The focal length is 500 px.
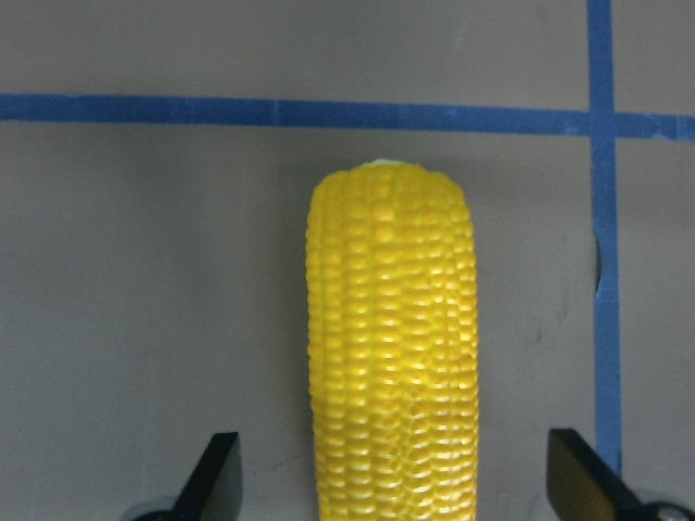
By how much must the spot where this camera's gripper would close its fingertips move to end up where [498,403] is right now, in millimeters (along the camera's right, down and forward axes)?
(40, -7, 19)

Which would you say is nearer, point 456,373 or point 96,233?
point 456,373

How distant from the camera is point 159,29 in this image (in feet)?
0.572

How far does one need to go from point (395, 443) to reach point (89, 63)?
159mm

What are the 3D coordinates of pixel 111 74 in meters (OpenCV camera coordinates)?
(-0.083, -0.064, 0.172)

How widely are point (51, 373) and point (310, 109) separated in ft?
0.410

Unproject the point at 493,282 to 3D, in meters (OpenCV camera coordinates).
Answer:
(0.051, 0.008, 0.181)

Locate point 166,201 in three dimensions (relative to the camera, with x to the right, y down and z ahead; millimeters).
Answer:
(-64, -20, 172)

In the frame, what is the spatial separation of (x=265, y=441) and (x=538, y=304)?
0.108 metres

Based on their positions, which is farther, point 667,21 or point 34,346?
point 667,21

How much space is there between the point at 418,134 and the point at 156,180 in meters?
0.093

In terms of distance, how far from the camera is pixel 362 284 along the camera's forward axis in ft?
0.440

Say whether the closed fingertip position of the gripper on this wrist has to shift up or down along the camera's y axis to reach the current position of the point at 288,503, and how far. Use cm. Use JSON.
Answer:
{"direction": "down", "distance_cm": 2.5}

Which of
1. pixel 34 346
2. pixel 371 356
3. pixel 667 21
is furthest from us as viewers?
pixel 667 21

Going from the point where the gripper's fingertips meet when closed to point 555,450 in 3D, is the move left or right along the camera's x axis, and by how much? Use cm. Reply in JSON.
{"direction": "right", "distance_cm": 4.5}

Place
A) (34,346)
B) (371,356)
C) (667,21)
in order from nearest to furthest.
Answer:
(371,356) < (34,346) < (667,21)

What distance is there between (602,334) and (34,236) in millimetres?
202

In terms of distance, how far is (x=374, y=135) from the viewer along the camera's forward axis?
17.9cm

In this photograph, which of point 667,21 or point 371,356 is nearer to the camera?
point 371,356

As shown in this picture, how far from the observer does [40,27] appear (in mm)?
171

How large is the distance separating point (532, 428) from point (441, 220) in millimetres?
93

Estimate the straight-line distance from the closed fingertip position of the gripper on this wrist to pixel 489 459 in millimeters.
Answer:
42

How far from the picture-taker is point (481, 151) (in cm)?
18.3

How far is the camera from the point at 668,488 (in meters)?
0.183

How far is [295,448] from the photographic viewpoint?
172 millimetres

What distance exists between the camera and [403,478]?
132mm

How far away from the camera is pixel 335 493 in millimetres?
138
